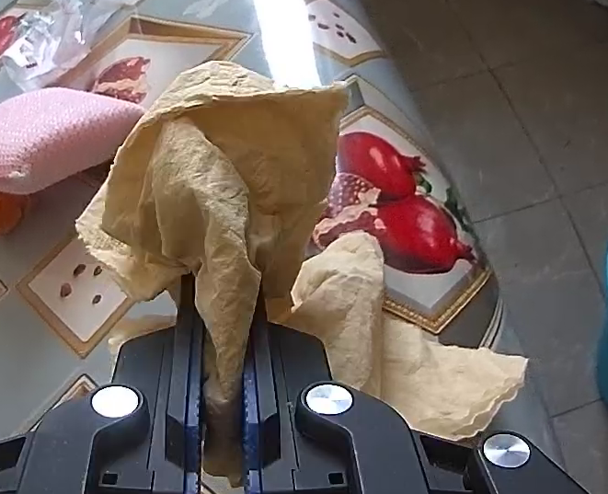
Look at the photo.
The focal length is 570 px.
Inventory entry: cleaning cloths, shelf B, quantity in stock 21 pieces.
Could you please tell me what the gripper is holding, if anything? The gripper is holding a crumpled tan cloth or paper towel.
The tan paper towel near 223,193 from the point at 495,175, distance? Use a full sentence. The tan paper towel near 223,193 and the point at 495,175 are 0.779 m apart.
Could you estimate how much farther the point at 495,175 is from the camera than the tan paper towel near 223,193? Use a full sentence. Seen from the camera, the point at 495,175 lies further off than the tan paper towel near 223,193 by about 0.713 m.
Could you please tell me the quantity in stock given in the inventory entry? 21 pieces
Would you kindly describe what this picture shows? A black gripper is holding a crumpled tan cloth or paper towel above a surface with a pomegranate-patterned covering, with a pink textured item to the left and a grey tiled floor to the right.
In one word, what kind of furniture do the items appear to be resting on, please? Table
